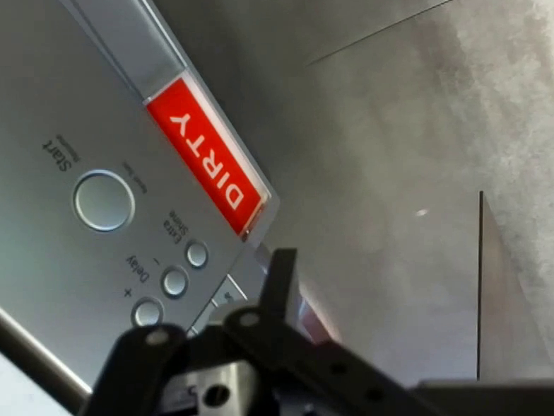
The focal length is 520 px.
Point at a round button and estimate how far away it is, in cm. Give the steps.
Pixel: (104, 201)
Opposite edges: (74, 201), (133, 201)
Span in the image = 133 - 74 = 59 px
Real span ≈ 2.0 cm
Depth = focal length · real span / span in the image = 520 · 2.0 / 59 = 17.6 cm
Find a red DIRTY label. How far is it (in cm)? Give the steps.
Pixel: (177, 112)
Opposite edges: (163, 90), (253, 218)
Span in the image = √((253 - 163)² + (218 - 90)²) = 156 px
Real span ≈ 7.4 cm
Depth = focal length · real span / span in the image = 520 · 7.4 / 156 = 24.7 cm
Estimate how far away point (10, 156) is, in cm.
16.1
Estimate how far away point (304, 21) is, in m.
0.799
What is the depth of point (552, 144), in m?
0.878
